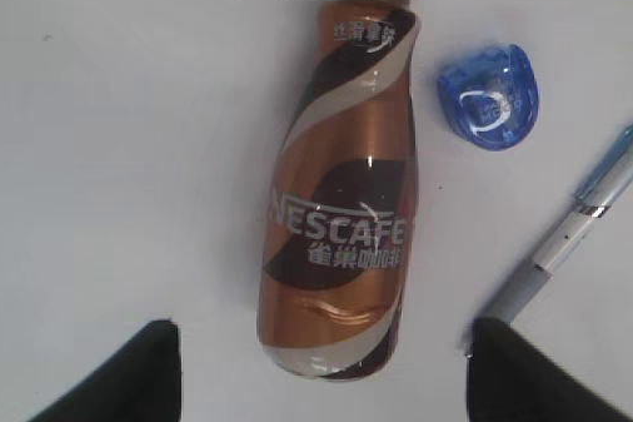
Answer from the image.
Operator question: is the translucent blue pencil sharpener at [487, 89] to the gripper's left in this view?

Nope

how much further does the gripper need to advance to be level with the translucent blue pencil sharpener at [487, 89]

Along where the gripper points, the separation between its tips and the translucent blue pencil sharpener at [487, 89] is 0.144 metres.

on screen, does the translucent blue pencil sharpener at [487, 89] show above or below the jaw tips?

In the frame, the translucent blue pencil sharpener at [487, 89] is above the jaw tips.

